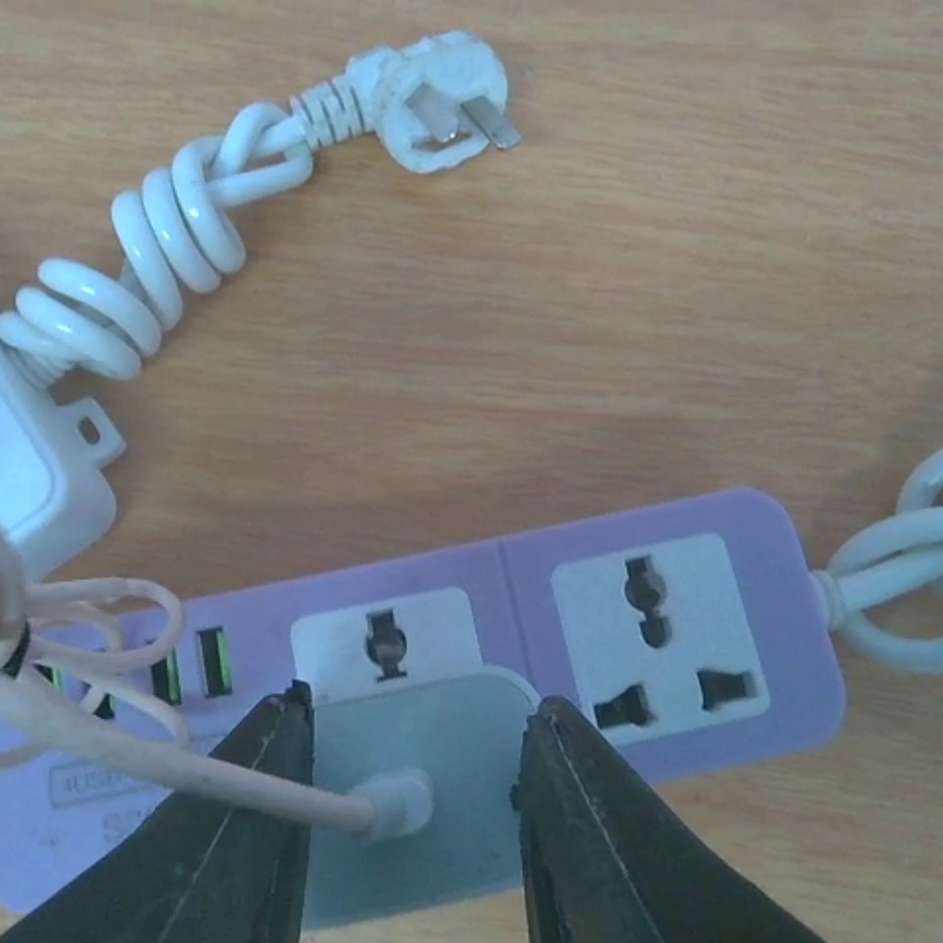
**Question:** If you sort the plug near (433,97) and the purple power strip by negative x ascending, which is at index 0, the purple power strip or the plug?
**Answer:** the plug

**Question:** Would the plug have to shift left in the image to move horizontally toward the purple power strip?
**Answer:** yes

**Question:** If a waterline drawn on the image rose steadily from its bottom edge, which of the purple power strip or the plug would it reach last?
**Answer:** the plug

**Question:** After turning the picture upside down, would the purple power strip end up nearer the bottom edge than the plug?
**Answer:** no

